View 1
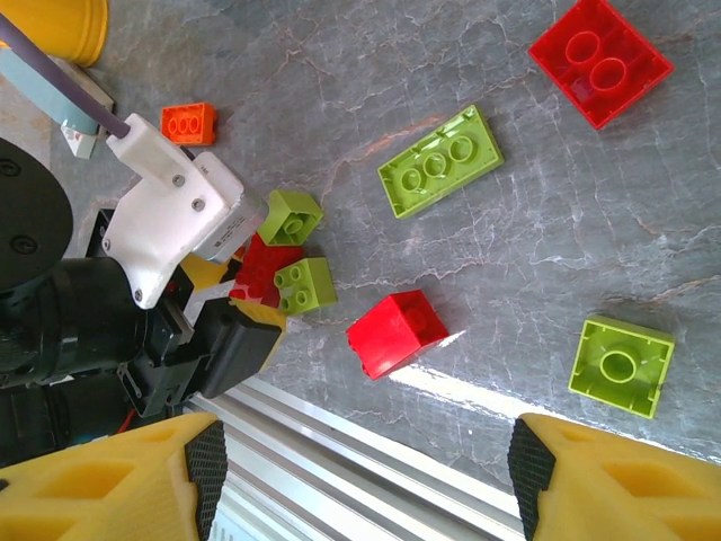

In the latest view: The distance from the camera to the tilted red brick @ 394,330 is 23 centimeters.
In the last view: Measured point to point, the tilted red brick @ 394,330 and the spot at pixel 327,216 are 10 centimeters apart.
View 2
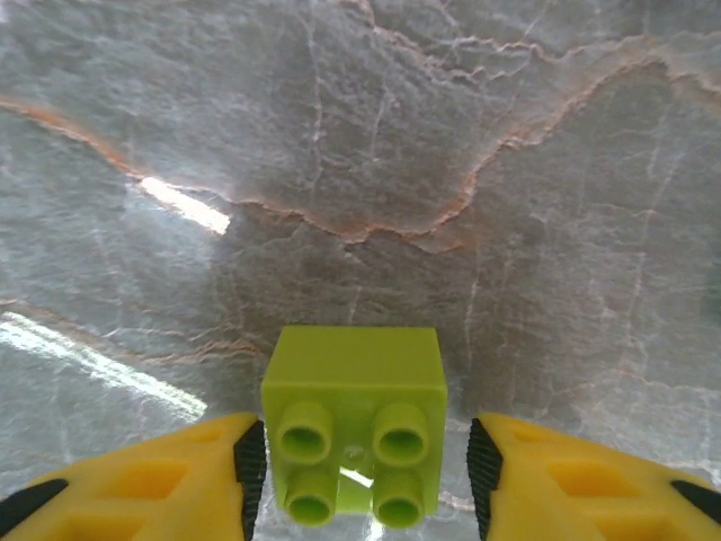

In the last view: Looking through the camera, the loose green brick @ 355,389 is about 7 centimeters away.
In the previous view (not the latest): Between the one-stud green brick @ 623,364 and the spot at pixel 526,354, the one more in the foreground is the one-stud green brick @ 623,364.
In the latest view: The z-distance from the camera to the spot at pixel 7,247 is 9 centimeters.
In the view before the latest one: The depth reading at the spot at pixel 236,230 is 21 centimeters.
